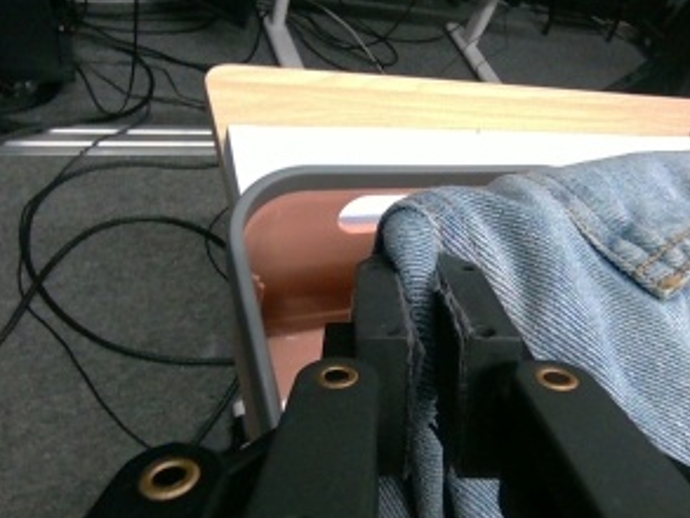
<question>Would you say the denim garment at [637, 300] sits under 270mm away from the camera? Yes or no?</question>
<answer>yes</answer>
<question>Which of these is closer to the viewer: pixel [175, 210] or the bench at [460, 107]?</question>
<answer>the bench at [460, 107]</answer>
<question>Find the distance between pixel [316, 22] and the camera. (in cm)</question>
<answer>about 175.9cm</answer>
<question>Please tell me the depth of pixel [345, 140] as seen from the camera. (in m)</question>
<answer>about 0.363m</answer>
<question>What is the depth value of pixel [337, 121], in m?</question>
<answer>about 0.409m</answer>
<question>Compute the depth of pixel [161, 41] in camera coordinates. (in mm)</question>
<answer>about 1481mm</answer>
